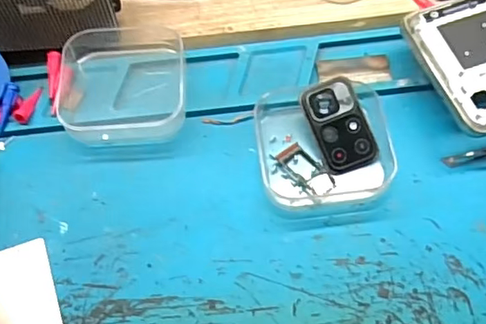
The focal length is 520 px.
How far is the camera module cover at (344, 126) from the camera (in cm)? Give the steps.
Opposite edges: (321, 82), (357, 169)
Physical size ≈ 4.6 cm
Size in the image = √((357 - 321)² + (169 - 82)²) = 94 px
Depth = focal length · physical size / size in the image = 520 · 4.6 / 94 = 25.4 cm
